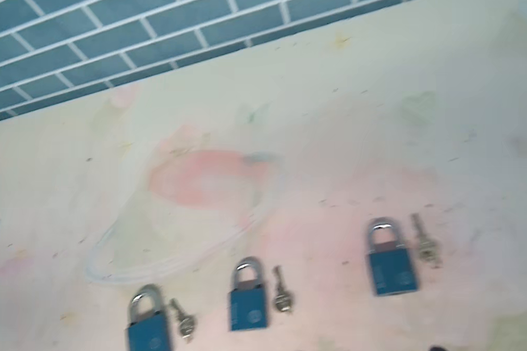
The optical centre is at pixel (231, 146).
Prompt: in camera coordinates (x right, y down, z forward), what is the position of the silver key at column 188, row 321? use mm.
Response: (-58, 151, 370)

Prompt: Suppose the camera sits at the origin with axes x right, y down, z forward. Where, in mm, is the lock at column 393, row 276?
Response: (132, 89, 312)

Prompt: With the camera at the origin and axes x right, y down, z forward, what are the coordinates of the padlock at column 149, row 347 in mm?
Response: (-96, 171, 360)

